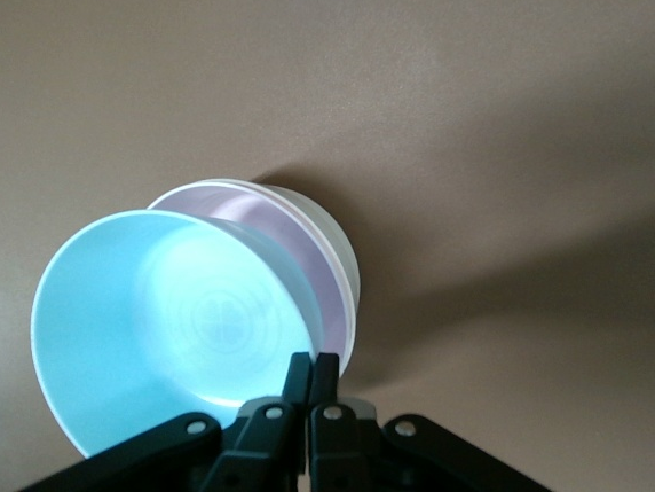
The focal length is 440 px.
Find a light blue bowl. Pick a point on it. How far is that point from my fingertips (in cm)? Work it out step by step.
Where the fingertips would meet: pixel (317, 380), depth ≈ 16.4 cm
Light blue bowl: pixel (168, 313), depth ≈ 20.2 cm
Forward = object depth − fingertip depth = 20.2 − 16.4 = 3.8 cm
Right of the fingertips ≈ -7.0 cm
Down from the fingertips ≈ -1.6 cm
Distance = √(forward² + right² + down²) = √(3.8² + (-7.0)² + (-1.6)²) = 8.1 cm
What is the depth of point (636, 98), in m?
0.176
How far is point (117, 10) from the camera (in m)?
0.238
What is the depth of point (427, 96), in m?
0.201
